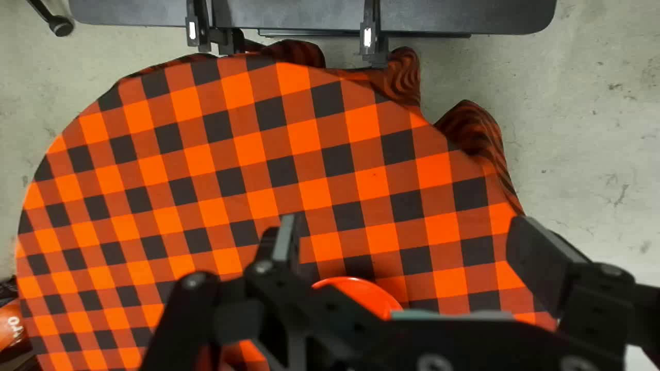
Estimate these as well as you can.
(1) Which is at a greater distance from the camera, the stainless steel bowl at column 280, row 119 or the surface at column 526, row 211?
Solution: No stainless steel bowl in this image
(2) Compute the norm of the vector from the surface at column 194, row 155 to the red bowl at column 366, row 290. Report lengths in centimetres.
Solution: 31.4 centimeters
